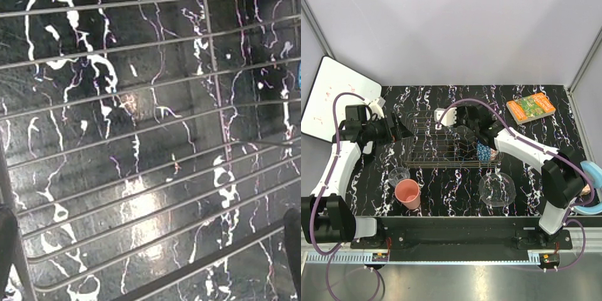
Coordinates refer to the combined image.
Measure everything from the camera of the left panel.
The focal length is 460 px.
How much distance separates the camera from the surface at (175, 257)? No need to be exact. about 39cm
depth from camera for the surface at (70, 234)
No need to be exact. about 33cm
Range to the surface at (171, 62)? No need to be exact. about 38cm
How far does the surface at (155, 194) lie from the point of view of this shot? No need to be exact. about 38cm
